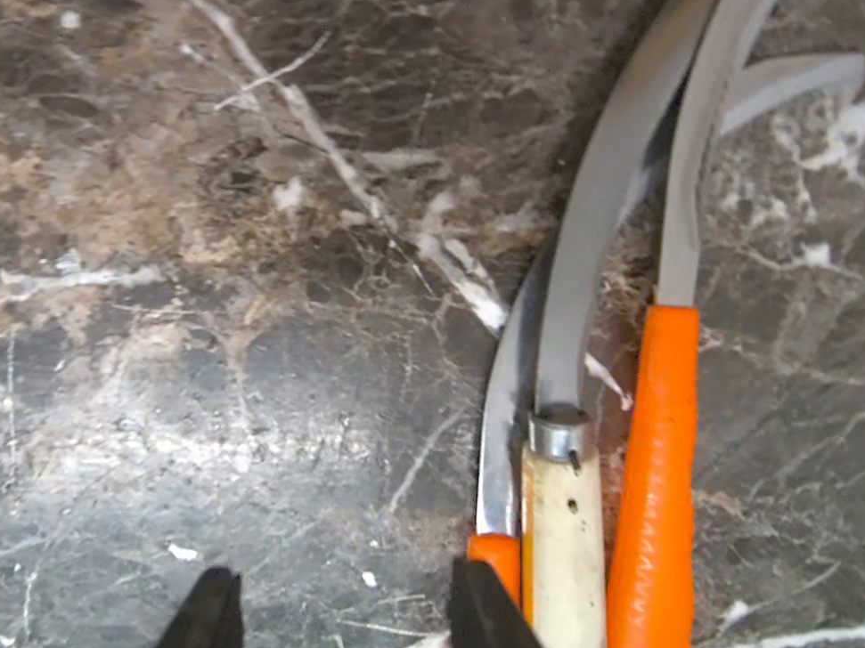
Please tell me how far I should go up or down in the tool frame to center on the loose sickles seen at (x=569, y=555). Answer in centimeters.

Down by 5.5 cm

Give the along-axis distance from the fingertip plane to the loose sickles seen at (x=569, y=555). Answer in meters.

Approximately 0.051 m

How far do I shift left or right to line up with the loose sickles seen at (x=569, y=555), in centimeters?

Right by 6.0 cm

